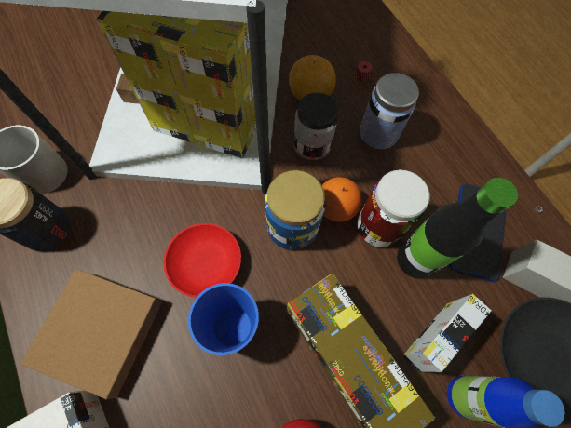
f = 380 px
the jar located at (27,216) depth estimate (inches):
19.0
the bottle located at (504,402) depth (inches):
15.0
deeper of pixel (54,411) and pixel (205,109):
pixel (205,109)
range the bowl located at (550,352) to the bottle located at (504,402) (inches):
7.7
